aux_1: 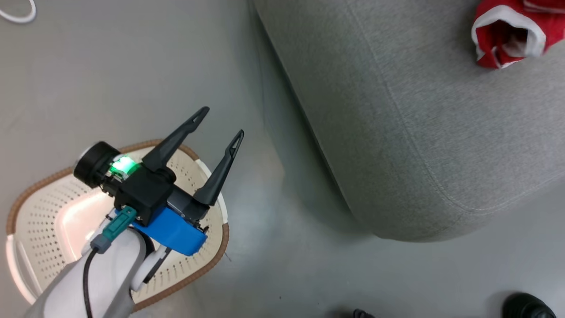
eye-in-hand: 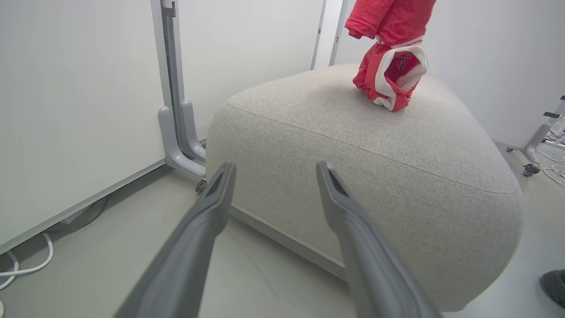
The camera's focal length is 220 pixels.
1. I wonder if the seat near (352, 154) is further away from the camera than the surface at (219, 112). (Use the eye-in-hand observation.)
No.
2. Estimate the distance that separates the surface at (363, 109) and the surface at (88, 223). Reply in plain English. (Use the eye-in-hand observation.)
They're about 70.7 cm apart.
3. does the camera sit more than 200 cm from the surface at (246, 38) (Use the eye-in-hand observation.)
No.
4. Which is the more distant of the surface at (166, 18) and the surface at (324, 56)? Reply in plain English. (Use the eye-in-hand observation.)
Looks like the surface at (324, 56).
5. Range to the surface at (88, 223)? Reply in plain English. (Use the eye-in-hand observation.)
The depth is 52.8 cm.
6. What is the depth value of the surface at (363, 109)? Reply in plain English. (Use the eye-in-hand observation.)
Somewhere near 39.1 cm.
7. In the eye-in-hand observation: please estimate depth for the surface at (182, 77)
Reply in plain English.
That's 63.5 cm.
